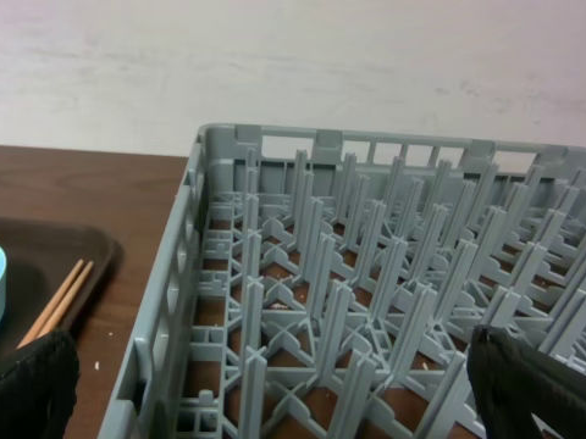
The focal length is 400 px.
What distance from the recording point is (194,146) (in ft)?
1.232

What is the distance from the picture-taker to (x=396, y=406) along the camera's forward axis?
269mm

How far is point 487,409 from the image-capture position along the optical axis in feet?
0.275

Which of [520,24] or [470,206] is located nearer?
[470,206]

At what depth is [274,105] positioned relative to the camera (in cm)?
56.6

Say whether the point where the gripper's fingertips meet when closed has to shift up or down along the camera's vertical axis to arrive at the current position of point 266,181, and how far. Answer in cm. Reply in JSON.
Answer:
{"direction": "up", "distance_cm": 8.1}

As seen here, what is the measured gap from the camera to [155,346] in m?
0.190

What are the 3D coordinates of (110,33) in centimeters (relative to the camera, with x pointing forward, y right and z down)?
(50.3, -24.2, -24.7)

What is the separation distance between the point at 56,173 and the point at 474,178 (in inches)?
21.28

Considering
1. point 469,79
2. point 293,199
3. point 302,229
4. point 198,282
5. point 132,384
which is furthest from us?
point 469,79

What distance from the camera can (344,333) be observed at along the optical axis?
309 millimetres

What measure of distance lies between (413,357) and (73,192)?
0.424m

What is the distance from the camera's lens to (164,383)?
0.203m

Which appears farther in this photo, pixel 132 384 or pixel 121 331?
pixel 121 331

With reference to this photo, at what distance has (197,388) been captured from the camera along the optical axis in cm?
25.5

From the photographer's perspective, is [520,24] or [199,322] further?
[520,24]

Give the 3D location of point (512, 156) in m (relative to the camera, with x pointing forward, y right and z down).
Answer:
(0.555, 0.295, -0.085)

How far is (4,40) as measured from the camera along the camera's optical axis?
499 millimetres

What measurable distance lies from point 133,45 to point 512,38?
0.503m

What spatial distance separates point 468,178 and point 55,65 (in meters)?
0.568

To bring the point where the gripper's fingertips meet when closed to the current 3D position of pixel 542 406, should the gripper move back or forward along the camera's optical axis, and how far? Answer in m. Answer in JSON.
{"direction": "back", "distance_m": 0.026}

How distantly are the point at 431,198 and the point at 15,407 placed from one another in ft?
1.547

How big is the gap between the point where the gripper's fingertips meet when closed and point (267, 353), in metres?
0.200

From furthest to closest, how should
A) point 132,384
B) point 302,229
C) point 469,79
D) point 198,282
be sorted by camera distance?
1. point 469,79
2. point 302,229
3. point 198,282
4. point 132,384

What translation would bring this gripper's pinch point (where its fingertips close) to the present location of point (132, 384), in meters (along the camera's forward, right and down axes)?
(0.068, -0.061, 0.036)

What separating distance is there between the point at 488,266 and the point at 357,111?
0.929ft

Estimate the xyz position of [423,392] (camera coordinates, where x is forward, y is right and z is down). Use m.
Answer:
(0.274, 0.087, 0.117)
